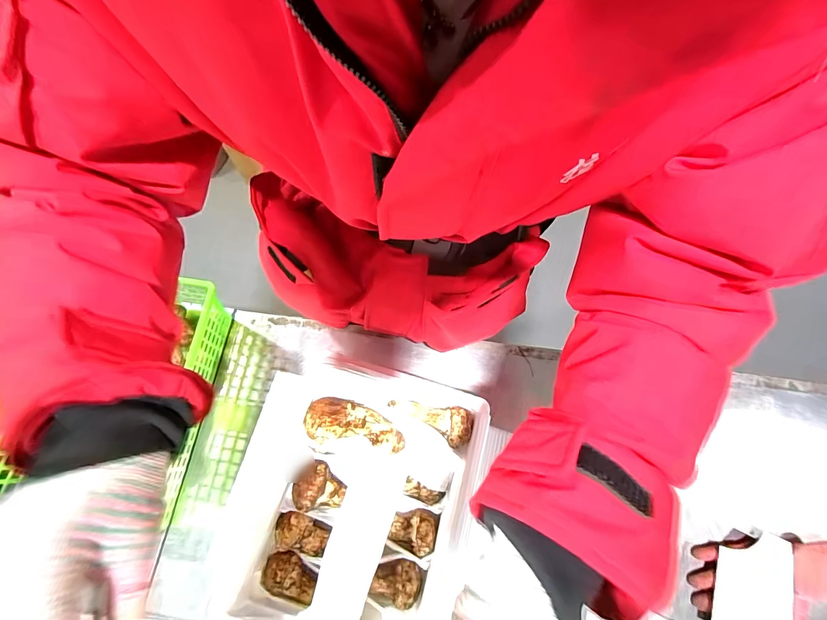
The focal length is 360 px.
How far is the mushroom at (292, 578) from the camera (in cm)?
41.3
